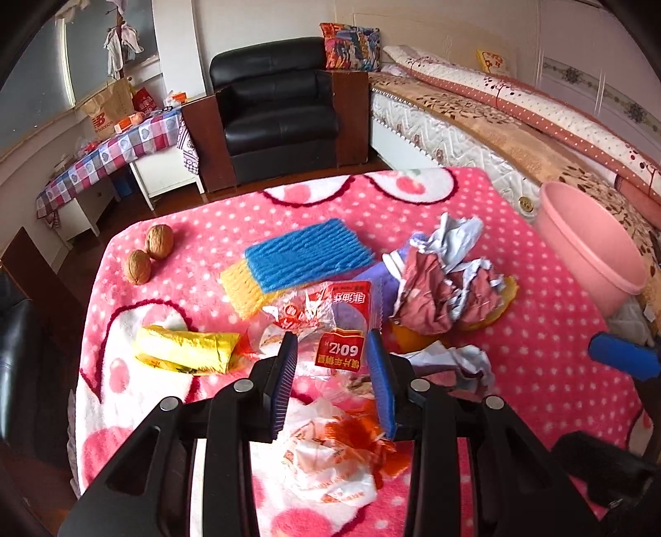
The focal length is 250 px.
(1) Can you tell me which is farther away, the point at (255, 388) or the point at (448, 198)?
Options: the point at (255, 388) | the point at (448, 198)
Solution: the point at (448, 198)
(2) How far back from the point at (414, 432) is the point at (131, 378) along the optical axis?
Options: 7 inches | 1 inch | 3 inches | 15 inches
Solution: 3 inches
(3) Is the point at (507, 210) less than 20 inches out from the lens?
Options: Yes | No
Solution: Yes
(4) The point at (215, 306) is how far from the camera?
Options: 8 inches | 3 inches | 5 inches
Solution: 8 inches
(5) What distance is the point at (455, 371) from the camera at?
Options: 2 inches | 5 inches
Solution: 5 inches
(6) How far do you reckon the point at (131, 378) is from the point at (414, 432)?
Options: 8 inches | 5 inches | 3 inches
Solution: 8 inches
